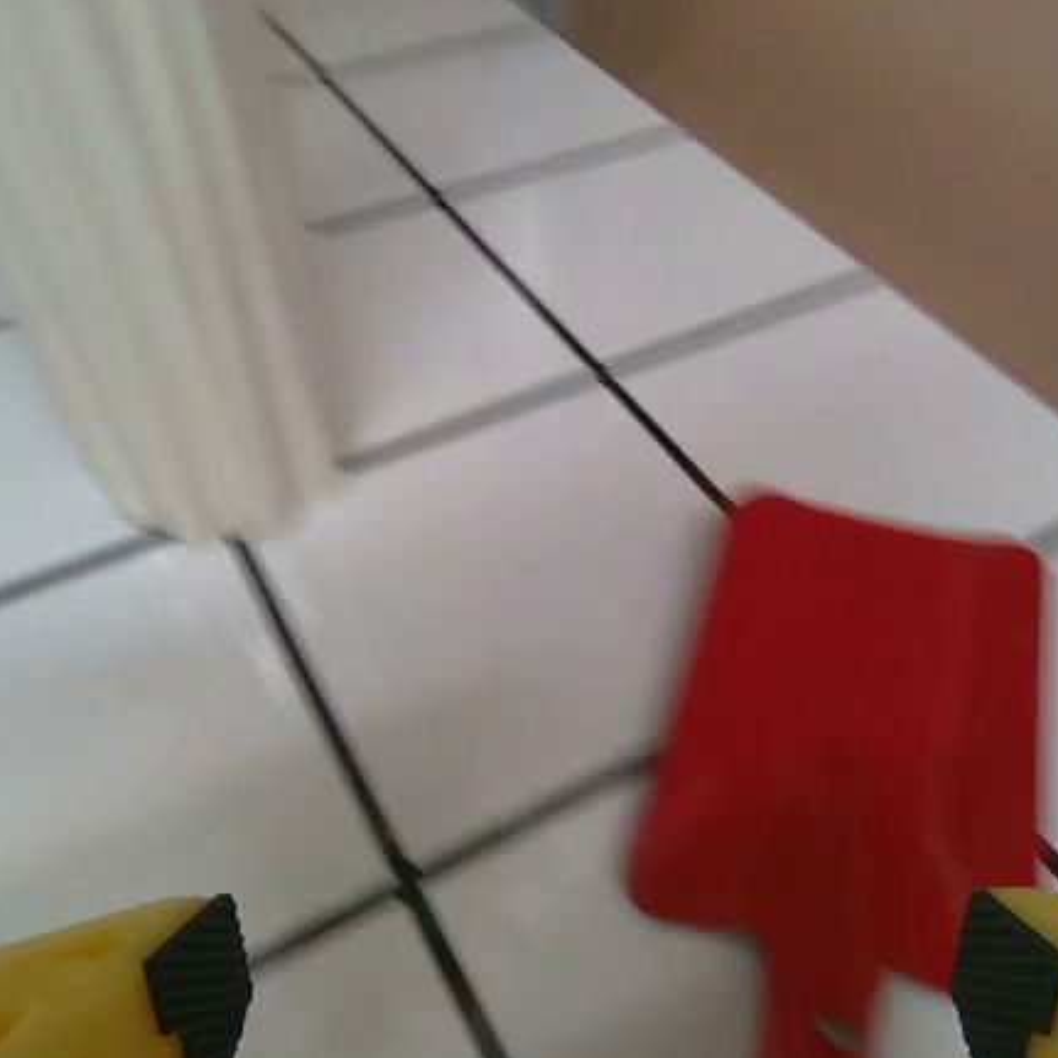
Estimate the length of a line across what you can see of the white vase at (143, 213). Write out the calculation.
True size: about 5.3 cm
Opposite edges: (8, 289), (283, 136)
Size in pixels = sqrt((283 - 8)^2 + (289 - 136)^2) = 315 px
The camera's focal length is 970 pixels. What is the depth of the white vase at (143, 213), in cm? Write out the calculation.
Distance = focal length * true size / size in pixels = 970 * 5.3 / 315 = 16.3 cm
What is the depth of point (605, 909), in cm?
16.3
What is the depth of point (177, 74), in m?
0.14
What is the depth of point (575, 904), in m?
0.16
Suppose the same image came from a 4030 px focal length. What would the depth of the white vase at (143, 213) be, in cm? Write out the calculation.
Distance = focal length * true size / size in pixels = 4030 * 5.3 / 315 = 67.8 cm
